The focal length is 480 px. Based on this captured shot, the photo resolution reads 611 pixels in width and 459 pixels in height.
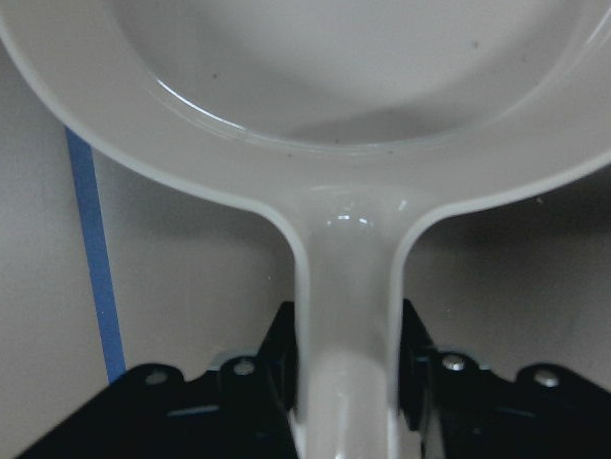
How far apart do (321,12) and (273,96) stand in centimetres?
3.4

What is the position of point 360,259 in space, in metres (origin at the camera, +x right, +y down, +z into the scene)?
(0.016, 0.009, 0.136)

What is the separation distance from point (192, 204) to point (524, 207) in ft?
0.46

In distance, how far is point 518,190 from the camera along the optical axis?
12.7cm

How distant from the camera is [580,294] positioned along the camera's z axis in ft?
0.68

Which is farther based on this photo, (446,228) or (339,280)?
(446,228)

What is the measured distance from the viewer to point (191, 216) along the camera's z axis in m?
0.21

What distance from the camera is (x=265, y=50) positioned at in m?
0.18

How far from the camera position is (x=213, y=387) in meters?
0.10

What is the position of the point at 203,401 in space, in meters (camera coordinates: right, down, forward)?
(-0.021, 0.036, 0.099)

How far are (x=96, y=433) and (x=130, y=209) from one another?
0.14 m

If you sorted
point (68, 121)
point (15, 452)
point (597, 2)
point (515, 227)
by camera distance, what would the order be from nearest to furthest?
point (68, 121) < point (597, 2) < point (515, 227) < point (15, 452)

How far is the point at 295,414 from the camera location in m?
0.13

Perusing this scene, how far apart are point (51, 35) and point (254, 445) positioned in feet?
0.43

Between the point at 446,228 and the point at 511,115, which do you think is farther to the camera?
the point at 446,228

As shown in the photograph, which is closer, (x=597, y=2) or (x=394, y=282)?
(x=394, y=282)

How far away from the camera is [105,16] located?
16.4 centimetres

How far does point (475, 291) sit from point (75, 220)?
0.18 metres

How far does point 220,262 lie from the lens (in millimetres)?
210

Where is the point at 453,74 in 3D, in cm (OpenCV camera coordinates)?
(5.4, -5.7, 17.5)

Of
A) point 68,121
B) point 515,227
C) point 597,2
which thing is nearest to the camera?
point 68,121

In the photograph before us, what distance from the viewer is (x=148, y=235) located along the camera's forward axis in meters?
0.21

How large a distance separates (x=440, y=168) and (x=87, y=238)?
15.5 cm
